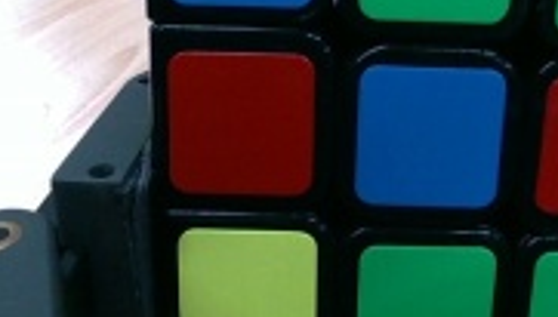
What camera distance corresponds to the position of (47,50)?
327 millimetres

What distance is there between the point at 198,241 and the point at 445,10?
0.039 meters

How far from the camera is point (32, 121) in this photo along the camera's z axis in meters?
0.292

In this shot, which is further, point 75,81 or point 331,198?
point 75,81

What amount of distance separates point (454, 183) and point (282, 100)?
2.2 cm

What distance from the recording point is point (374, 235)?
80 millimetres

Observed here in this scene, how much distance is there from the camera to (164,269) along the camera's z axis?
0.082 meters

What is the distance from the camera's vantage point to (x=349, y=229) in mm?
80

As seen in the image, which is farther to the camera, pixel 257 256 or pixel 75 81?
pixel 75 81

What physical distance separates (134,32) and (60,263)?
0.272 m

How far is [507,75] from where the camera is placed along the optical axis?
72 mm

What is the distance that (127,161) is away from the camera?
3.05 inches

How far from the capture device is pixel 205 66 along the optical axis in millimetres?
74

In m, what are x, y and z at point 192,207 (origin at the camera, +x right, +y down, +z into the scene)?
(-0.010, 0.006, 0.080)

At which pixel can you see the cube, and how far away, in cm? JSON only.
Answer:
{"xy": [436, 106], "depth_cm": 7.4}

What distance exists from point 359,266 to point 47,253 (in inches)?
1.36

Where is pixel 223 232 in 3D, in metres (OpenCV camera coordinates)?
(-0.006, 0.009, 0.080)
